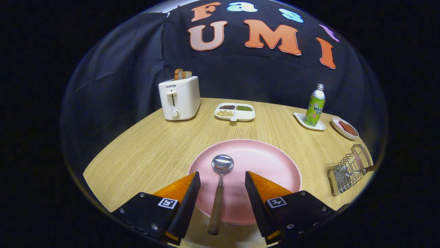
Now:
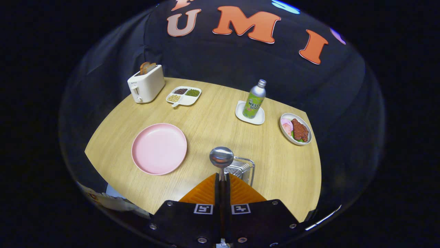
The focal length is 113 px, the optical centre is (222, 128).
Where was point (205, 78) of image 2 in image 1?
[240, 97]
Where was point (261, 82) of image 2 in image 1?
[320, 85]
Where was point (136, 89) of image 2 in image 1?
[172, 96]
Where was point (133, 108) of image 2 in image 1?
[163, 127]
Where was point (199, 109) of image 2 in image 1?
[264, 124]
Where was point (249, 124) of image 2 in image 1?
[317, 132]
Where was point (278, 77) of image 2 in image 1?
[310, 87]
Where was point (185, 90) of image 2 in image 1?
[233, 106]
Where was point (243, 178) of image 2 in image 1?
[344, 177]
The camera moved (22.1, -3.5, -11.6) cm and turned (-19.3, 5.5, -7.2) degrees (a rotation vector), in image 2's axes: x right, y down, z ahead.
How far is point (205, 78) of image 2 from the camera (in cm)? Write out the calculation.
In image 1: (240, 97)
Lens distortion: too large to triangulate
Estimated depth ≈ 70.9 cm
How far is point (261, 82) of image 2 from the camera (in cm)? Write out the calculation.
In image 1: (320, 85)
Lens distortion: too large to triangulate
Estimated depth ≈ 34.5 cm
